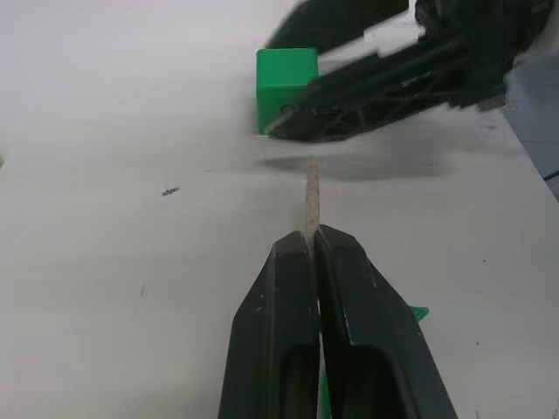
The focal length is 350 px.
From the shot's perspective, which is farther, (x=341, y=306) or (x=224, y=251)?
(x=224, y=251)

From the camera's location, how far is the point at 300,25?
6.51 inches

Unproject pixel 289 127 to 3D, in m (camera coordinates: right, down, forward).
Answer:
(0.004, -0.035, 0.148)

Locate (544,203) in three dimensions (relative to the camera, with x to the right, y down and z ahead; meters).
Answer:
(0.110, -0.002, 0.141)

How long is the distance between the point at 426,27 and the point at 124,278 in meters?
0.16

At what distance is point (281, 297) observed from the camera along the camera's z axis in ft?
0.22

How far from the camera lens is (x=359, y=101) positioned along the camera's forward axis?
4.82 inches

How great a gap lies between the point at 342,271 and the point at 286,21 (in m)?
0.14

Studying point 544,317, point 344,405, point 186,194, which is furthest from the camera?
point 186,194

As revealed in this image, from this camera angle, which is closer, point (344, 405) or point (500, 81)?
point (344, 405)

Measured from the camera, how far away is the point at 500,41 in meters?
0.11

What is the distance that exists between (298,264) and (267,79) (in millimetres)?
96

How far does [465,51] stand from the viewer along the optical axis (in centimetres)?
11.3

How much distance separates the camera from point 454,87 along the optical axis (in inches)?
4.88

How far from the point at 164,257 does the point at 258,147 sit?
0.07 m

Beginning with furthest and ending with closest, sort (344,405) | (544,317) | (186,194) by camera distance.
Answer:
(186,194) > (544,317) > (344,405)

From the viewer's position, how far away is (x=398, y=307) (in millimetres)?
65

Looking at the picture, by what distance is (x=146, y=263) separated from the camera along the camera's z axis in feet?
0.41

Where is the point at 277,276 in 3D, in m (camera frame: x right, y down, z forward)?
(-0.001, 0.014, 0.071)

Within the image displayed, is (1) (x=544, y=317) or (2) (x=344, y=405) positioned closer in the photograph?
(2) (x=344, y=405)

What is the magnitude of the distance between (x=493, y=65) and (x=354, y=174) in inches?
2.43

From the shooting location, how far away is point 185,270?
0.12 meters

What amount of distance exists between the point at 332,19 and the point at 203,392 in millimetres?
162
